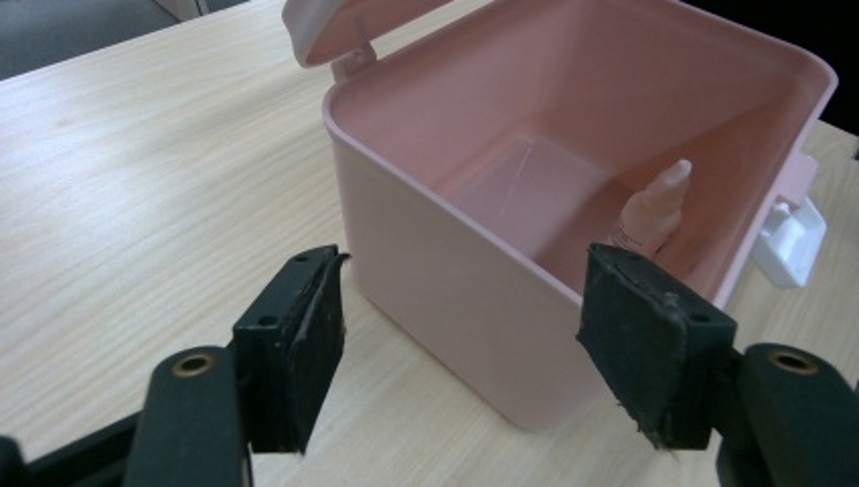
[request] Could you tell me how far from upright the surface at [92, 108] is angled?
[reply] 90°
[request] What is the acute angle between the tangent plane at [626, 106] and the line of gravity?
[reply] 3°
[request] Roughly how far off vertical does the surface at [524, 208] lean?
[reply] 88°
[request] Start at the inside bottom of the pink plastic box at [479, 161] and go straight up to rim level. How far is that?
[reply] 14 centimetres
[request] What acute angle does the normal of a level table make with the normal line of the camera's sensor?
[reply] 37°
